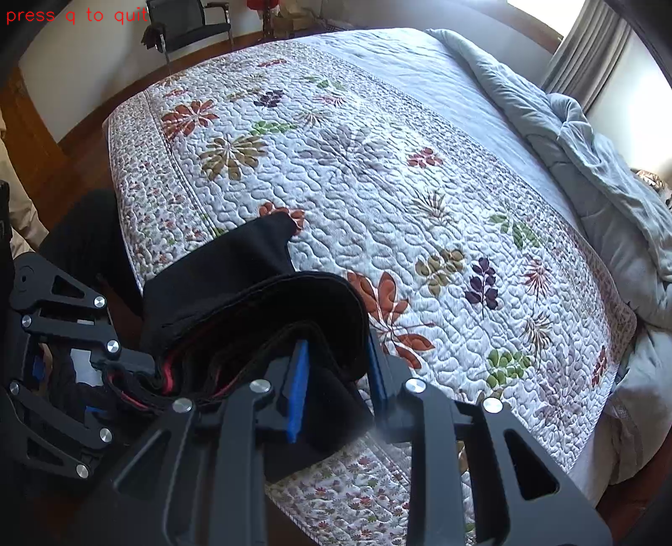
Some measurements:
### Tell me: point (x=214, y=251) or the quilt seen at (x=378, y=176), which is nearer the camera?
point (x=214, y=251)

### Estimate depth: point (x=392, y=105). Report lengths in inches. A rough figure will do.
22

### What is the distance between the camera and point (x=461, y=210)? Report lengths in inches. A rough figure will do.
16

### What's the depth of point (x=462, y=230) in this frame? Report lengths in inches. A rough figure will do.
15

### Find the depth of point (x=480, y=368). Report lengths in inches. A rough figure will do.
12

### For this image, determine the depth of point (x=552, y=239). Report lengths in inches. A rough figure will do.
16

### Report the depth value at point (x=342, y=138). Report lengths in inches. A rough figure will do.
18

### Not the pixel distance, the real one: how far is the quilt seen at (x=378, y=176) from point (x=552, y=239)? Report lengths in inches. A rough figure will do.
16

